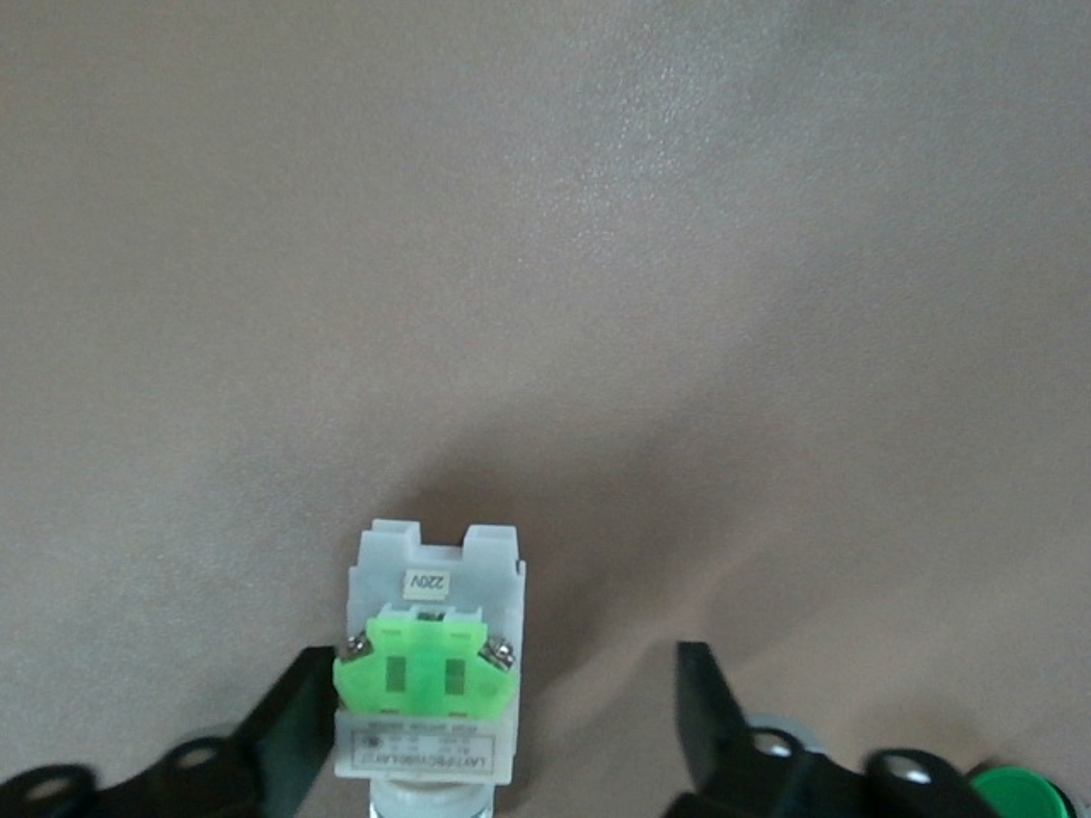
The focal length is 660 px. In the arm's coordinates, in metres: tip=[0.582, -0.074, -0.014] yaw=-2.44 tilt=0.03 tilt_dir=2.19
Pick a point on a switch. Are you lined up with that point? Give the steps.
Switch: pixel (427, 673)
Where the gripper would land: (509, 666)
Gap right in the image ≈ -0.014 m
Gap up in the image ≈ 0.014 m
Image right, in the arm's axes = (cos(yaw), sin(yaw)) = (cos(-2.44), sin(-2.44)) = (-0.764, -0.645)
Image up, in the arm's axes = (-sin(yaw), cos(yaw)) = (0.645, -0.764)
Move = gap right × image right + gap up × image up = -0.014 × (-0.764, -0.645) + 0.014 × (0.645, -0.764) = (0.020, -0.002) m
Goal = tip + move = (0.582, -0.074) + (0.020, -0.002) = (0.602, -0.076) m
Distance to move = √(0.020² + (-0.002)²) = 0.02010 m
Lined up (within 0.02 m)? 0.02010 ≥ 0.02, so no
